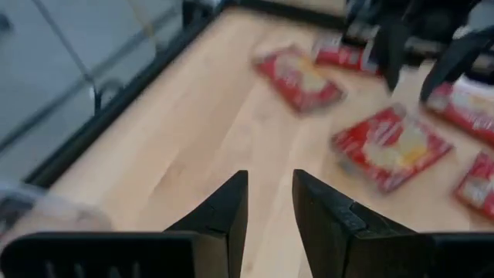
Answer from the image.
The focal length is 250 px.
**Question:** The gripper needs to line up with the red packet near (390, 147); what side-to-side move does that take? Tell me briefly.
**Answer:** Probably 0.188 meters right.

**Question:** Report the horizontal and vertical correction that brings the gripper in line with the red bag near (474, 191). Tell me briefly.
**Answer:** You'd go 0.273 meters right and 0.111 meters down.

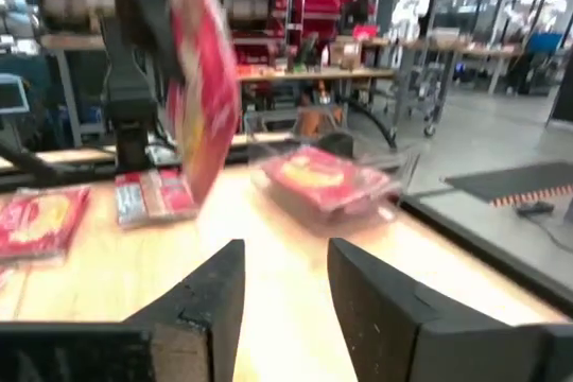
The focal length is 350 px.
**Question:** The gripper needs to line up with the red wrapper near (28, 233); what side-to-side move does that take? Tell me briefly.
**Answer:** Probably 0.277 meters left.

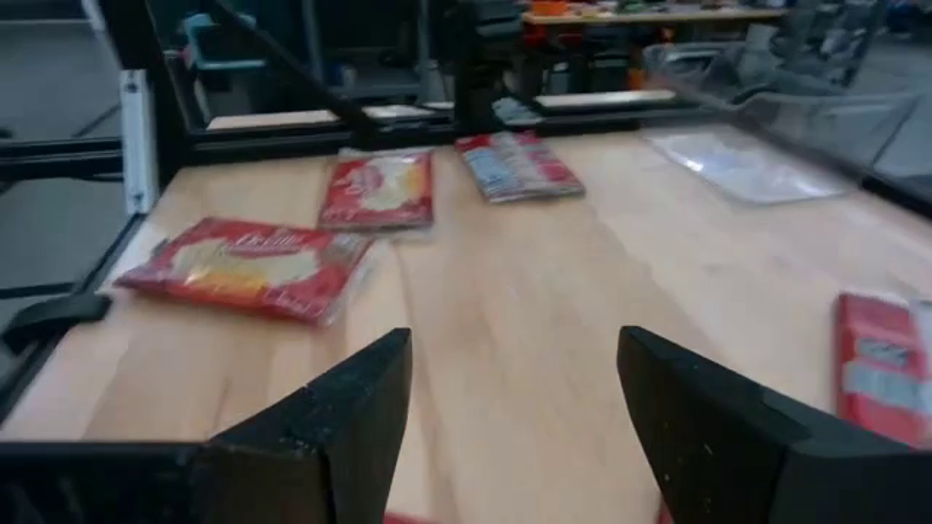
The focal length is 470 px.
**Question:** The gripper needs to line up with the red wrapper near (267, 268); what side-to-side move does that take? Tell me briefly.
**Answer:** Probably 0.158 meters left.

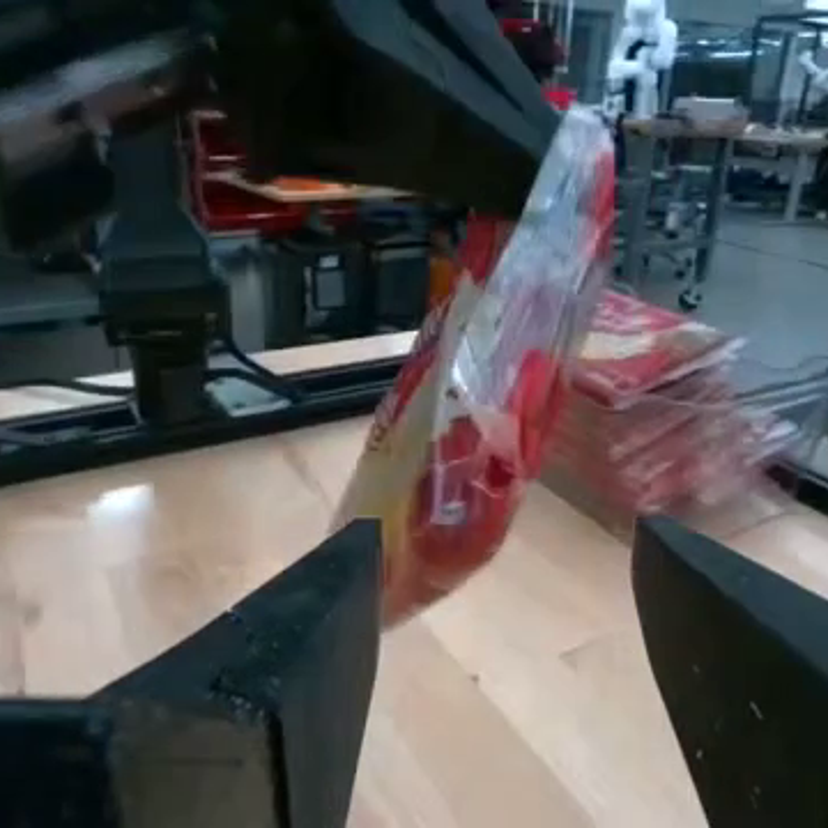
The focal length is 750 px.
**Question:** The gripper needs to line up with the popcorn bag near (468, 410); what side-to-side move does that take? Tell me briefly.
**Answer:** Probably 0.005 meters left.

